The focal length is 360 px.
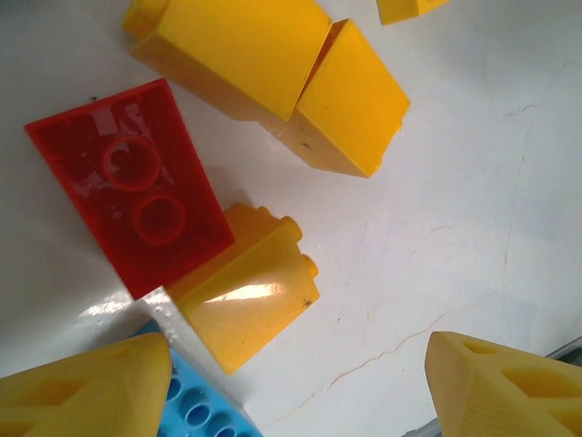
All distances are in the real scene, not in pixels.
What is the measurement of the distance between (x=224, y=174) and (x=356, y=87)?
52 mm

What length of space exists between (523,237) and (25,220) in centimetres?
31.1

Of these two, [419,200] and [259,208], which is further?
[419,200]

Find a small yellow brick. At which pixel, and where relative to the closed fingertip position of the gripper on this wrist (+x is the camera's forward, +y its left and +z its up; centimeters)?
(250,296), offset (1.0, 1.3, 1.2)

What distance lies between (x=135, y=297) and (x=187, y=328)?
4.2 cm

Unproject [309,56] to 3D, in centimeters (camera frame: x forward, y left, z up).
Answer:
(9.7, -0.5, 4.4)

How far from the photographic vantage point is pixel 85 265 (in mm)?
105

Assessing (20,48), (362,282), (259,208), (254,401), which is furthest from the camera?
(362,282)

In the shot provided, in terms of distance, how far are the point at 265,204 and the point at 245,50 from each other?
61 millimetres

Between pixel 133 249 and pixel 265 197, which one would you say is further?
pixel 265 197

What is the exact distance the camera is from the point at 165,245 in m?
0.095

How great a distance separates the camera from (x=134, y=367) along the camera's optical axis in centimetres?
7.6

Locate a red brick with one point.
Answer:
(127,187)

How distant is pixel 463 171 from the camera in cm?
20.8

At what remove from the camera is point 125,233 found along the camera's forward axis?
3.49 inches

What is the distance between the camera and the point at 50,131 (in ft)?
0.246

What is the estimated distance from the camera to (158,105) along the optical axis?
8.6 cm

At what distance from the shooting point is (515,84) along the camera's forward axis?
0.724 feet

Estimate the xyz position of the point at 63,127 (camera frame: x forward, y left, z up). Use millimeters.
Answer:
(76, 49, 19)

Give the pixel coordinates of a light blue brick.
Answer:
[195,410]
